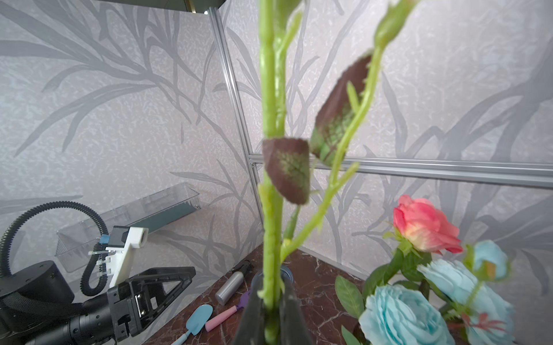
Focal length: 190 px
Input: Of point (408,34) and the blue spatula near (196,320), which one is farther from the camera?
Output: I think the blue spatula near (196,320).
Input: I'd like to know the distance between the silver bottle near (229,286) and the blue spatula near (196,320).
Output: Approximately 13.4 cm.
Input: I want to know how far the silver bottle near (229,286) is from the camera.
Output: It's 70.2 cm away.
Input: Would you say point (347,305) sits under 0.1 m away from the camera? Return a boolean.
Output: false
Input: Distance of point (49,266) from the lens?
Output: I'd estimate 26.0 cm.
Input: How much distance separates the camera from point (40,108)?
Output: I'd say 48.4 cm.
